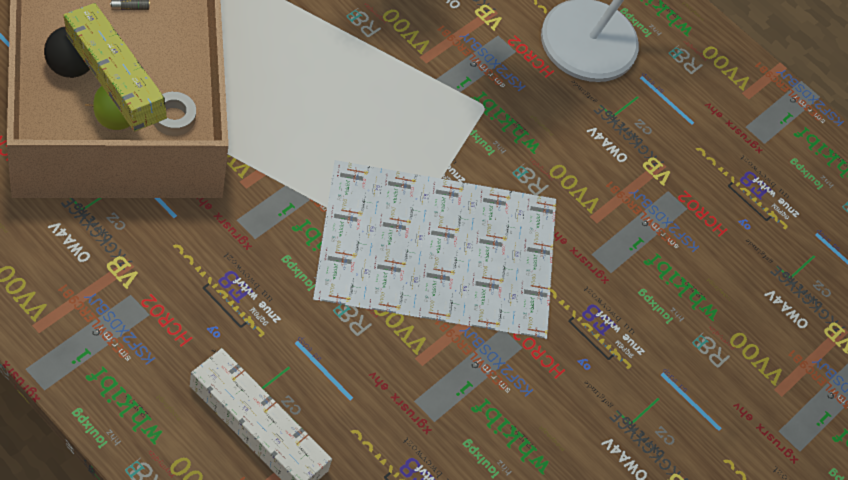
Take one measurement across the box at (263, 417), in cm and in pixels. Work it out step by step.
Real size ≈ 5.7 cm
Edge pixels: (242, 439), (277, 404)
Size in pixels = √((277 − 242)² + (439 − 404)²) = 49 px
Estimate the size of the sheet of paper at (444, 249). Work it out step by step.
Real size ≈ 29.6 cm
Edge pixels: (324, 229), (550, 267)
Size in pixels = √((550 − 324)² + (267 − 229)²) = 229 px
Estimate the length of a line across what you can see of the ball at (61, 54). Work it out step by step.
Real size ≈ 6.0 cm
Edge pixels: (50, 35), (74, 76)
Size in pixels = √((74 − 50)² + (76 − 35)²) = 48 px
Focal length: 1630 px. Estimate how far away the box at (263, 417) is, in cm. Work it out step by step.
Depth = focal length × real size ÷ size in pixels = 1630 × 5.7 ÷ 49 = 189.6 cm
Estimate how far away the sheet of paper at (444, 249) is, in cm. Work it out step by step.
Depth = focal length × real size ÷ size in pixels = 1630 × 29.6 ÷ 229 = 210.7 cm
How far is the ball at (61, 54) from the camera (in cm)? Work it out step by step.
Depth = focal length × real size ÷ size in pixels = 1630 × 6.0 ÷ 48 = 203.8 cm
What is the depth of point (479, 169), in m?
2.162
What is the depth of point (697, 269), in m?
2.140
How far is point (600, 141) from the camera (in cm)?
221.9
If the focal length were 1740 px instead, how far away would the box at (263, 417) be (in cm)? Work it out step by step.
Depth = focal length × real size ÷ size in pixels = 1740 × 5.7 ÷ 49 = 202.4 cm
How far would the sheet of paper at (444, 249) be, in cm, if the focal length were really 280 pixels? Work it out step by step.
Depth = focal length × real size ÷ size in pixels = 280 × 29.6 ÷ 229 = 36.2 cm
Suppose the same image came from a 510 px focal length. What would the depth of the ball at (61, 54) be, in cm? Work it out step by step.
Depth = focal length × real size ÷ size in pixels = 510 × 6.0 ÷ 48 = 63.8 cm
